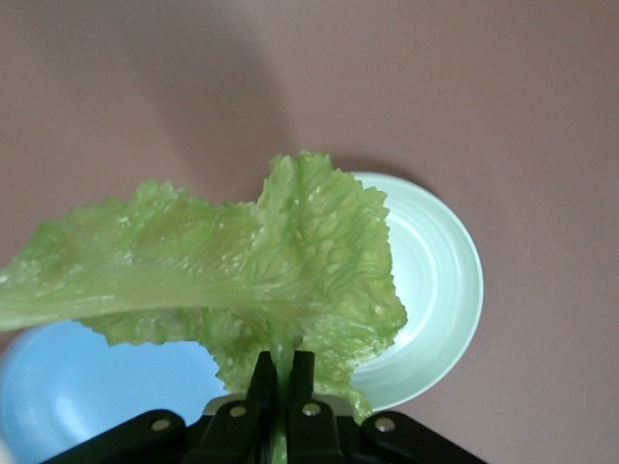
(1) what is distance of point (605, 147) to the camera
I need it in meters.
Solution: 0.344 m
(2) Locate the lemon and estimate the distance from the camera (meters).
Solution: This image doesn't seem to have a lemon in it.
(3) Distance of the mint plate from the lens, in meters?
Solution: 0.351 m
